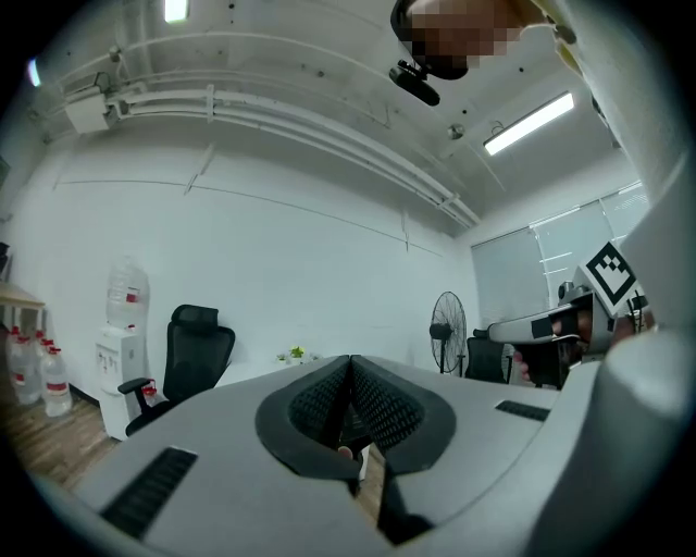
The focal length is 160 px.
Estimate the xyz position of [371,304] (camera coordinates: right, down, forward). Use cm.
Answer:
(26.2, 31.4, 178.4)

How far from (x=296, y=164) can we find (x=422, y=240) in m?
2.21

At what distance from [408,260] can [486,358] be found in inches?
73.19

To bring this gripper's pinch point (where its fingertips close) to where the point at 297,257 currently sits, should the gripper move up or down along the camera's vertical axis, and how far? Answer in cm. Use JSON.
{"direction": "up", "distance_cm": 22.7}

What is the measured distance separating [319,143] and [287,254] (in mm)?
1284

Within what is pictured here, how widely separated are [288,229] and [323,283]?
0.65m

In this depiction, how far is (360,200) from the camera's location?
2.15 m

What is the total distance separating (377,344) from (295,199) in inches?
71.74

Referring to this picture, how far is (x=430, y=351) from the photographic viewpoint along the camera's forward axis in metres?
2.04

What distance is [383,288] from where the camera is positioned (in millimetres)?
1916

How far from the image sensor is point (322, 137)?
1.45 m

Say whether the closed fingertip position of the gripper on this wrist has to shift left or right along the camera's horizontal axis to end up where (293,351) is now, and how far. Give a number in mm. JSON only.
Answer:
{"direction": "left", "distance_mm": 443}

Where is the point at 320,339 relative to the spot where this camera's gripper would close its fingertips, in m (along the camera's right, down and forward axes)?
(-0.255, 0.532, 1.321)

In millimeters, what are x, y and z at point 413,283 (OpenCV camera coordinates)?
(921, 110, 2203)

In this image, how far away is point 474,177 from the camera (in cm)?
283.3

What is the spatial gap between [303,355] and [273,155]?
228.5cm

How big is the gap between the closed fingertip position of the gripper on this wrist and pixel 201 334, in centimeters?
139.9

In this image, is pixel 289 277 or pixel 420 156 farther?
pixel 420 156

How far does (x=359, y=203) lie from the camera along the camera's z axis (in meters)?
2.12

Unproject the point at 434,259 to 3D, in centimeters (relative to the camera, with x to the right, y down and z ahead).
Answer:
(147.4, -27.3, 260.9)

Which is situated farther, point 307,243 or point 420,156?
point 420,156

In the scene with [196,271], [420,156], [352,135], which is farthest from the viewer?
[420,156]

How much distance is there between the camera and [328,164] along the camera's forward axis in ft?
6.81

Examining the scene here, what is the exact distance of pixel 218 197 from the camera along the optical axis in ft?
4.23

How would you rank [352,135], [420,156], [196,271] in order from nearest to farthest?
[196,271] → [352,135] → [420,156]

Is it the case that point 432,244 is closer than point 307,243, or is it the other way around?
point 307,243

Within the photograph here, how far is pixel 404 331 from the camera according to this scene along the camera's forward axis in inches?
75.16
